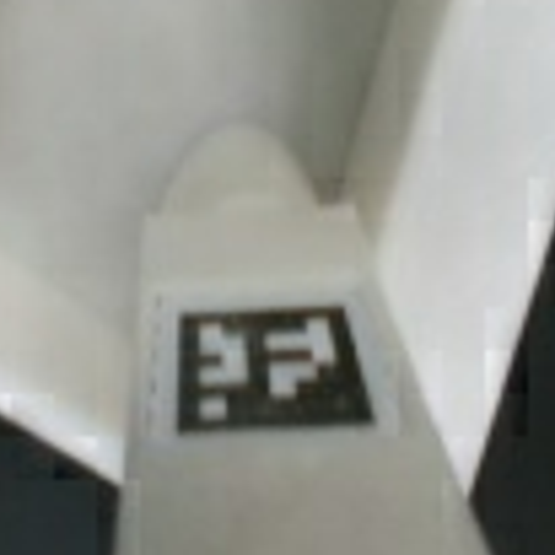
Depth order question: does point (61, 56) come after point (525, 428) going away from the camera?
A) No
B) Yes
Answer: A
How much distance separates the camera from point (428, 35)?
A) 26.0 cm
B) 13.1 cm
Answer: B
How much distance separates the camera from point (374, 35)?
A) 8.9 cm
B) 14.7 cm
Answer: B
Depth reading at point (406, 320)?
A) 13.2 cm
B) 20.3 cm
Answer: A
From this vantage point, how far off is point (433, 401)?
A) 13.5 cm
B) 22.3 cm
Answer: A
What's the straight distance from point (525, 428) over to point (406, 320)?
A) 4.8 cm
B) 8.5 cm
C) 2.7 cm
Answer: A
